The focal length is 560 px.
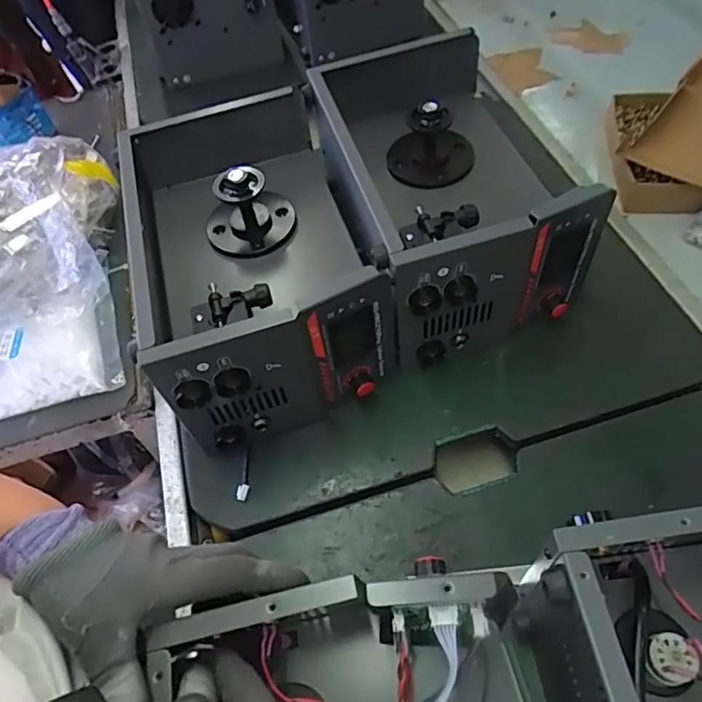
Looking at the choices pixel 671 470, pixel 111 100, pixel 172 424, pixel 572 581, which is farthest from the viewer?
pixel 111 100

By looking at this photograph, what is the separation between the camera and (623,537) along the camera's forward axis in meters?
0.35

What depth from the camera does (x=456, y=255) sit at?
518 millimetres

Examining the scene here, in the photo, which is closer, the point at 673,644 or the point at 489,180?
the point at 673,644

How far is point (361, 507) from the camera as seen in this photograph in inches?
22.18

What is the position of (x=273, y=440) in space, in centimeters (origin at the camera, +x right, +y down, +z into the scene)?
(-8.4, 9.8, 61.0)

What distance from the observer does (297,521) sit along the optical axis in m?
0.56

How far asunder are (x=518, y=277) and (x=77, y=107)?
89.6 centimetres

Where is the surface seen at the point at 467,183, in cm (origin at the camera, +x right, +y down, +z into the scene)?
(14.3, -20.5, 68.9)

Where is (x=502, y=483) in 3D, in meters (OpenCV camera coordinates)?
(0.151, 0.131, 0.558)

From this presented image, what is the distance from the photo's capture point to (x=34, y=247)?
0.71 m

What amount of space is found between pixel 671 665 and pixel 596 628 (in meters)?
0.07

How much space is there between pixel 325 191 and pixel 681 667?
1.899 ft

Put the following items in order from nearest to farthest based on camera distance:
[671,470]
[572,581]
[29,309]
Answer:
[572,581] → [671,470] → [29,309]

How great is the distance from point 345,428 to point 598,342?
12.10 inches

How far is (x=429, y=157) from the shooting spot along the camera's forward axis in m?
0.70

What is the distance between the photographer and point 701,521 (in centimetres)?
35.2

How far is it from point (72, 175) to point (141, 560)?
61.0cm

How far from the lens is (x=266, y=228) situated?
0.66m

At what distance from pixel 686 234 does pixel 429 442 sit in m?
0.45

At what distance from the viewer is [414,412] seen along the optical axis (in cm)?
62.0

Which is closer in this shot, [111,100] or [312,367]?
[312,367]

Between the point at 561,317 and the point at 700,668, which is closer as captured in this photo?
the point at 700,668
